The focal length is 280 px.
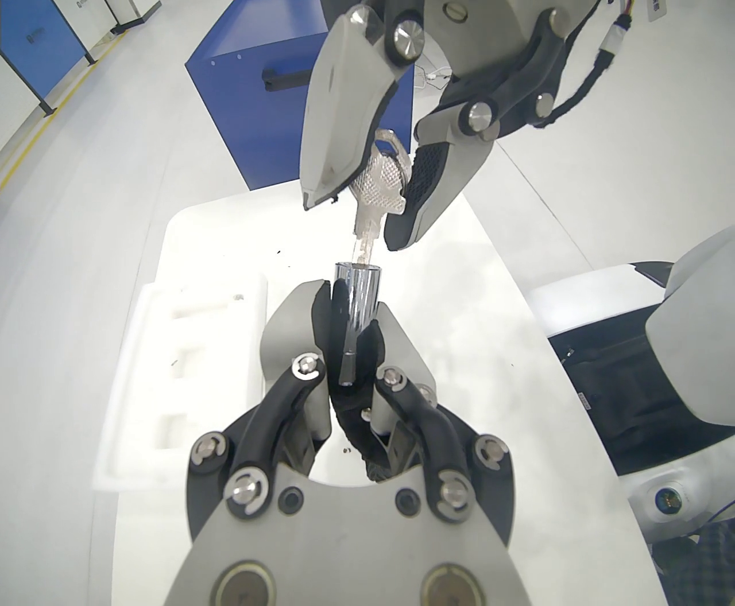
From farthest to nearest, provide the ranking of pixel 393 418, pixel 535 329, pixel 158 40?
pixel 158 40
pixel 535 329
pixel 393 418

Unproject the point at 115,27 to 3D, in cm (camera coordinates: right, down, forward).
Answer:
(-400.6, -475.0, 399.9)

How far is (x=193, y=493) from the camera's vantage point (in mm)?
61

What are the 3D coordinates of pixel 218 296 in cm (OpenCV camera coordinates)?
(-20.8, -1.8, 42.6)

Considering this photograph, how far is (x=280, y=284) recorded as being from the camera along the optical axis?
0.462 metres

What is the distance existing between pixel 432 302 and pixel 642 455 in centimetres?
56.2

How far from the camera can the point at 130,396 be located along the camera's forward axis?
0.361 metres

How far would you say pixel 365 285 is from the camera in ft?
0.367

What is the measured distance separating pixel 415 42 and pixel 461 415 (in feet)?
1.153

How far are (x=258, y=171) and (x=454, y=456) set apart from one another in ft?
2.373

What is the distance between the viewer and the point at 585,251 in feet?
3.666

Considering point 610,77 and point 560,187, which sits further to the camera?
point 610,77

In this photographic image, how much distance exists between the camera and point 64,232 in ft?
5.323

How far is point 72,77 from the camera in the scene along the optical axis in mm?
3121

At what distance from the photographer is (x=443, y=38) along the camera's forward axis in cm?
9.2

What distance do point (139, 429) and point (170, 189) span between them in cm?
180.3

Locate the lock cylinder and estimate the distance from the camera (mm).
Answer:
(359, 296), 111 mm

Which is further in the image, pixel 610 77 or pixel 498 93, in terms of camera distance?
pixel 610 77
